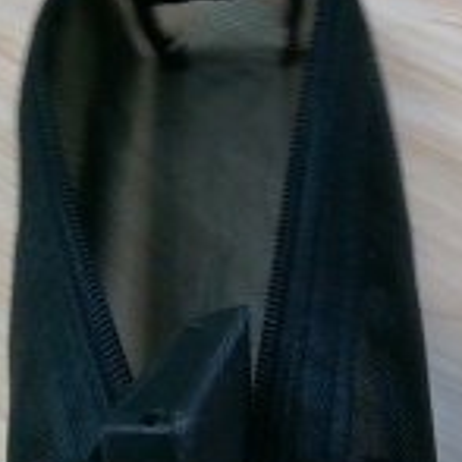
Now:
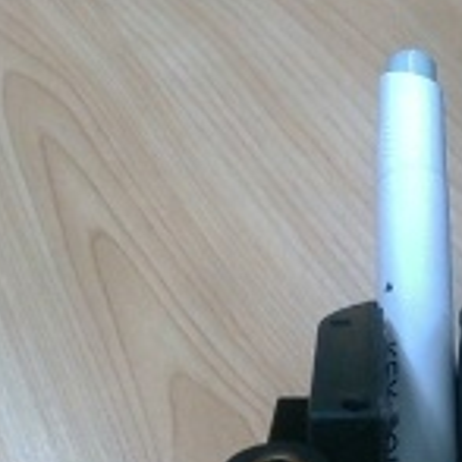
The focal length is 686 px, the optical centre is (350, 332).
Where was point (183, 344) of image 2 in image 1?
out of view
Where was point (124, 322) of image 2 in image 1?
out of view
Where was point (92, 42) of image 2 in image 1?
out of view
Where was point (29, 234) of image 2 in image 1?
out of view
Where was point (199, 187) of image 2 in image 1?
out of view
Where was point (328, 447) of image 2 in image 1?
on the gripper
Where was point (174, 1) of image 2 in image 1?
out of view
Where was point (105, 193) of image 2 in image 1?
out of view
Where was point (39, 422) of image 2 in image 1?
out of view
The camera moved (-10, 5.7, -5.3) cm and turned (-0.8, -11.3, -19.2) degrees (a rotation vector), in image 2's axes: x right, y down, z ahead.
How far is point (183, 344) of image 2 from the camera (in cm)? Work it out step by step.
Same point in image 1: out of view, so can't triangulate
Depth by eye: about 19.6 cm
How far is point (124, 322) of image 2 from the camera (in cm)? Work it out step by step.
Same point in image 1: out of view, so can't triangulate
Depth by eye: about 19.9 cm
